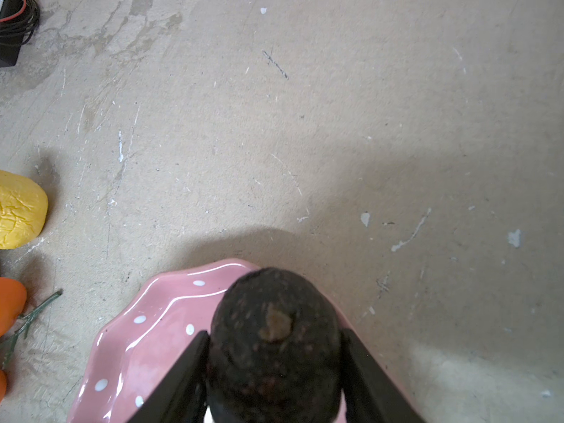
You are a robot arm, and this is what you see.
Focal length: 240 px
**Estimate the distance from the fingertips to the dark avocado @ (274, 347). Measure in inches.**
~0.9 inches

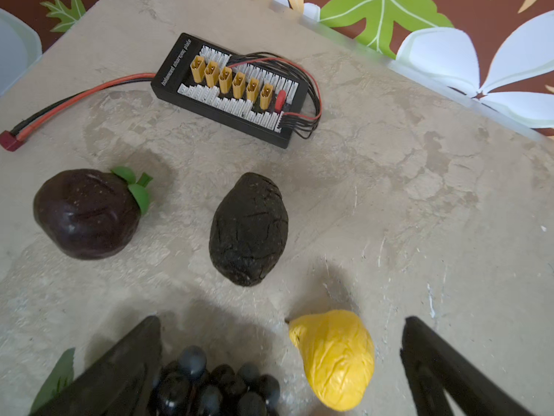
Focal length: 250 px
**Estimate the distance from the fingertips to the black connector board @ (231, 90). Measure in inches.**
~8.5 inches

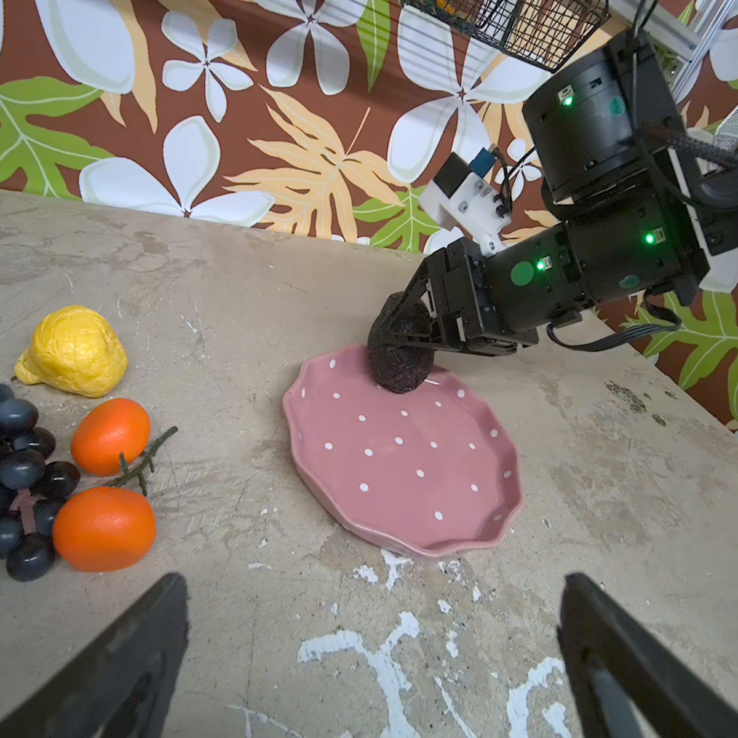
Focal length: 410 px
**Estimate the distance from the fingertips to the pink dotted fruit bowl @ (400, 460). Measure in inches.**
~9.0 inches

